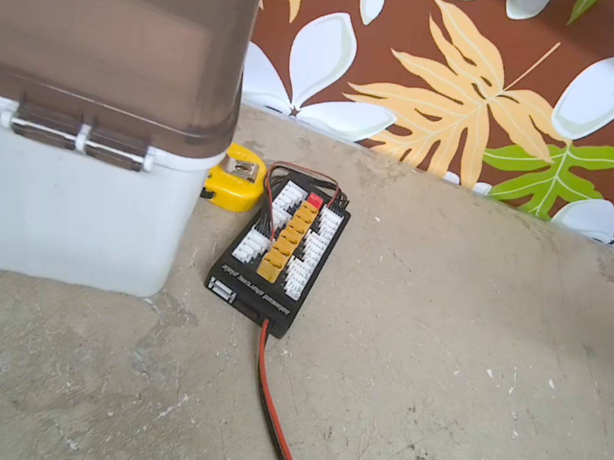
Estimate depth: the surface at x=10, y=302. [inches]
~10.4 inches
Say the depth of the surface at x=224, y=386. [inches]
~11.2 inches
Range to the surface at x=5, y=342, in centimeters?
~24.9 centimeters
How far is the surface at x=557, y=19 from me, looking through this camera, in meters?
~0.455 meters
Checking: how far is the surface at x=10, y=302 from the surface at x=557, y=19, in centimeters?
~51.5 centimeters
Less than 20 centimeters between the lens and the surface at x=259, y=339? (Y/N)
N
